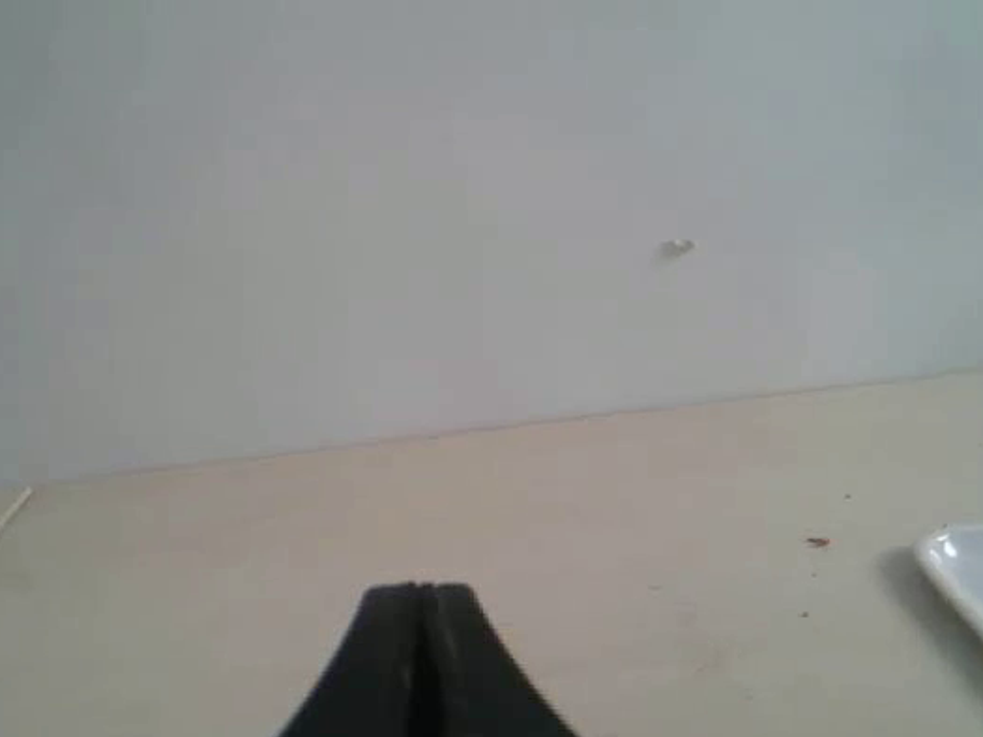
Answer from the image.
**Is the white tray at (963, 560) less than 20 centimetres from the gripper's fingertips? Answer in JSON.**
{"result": false}

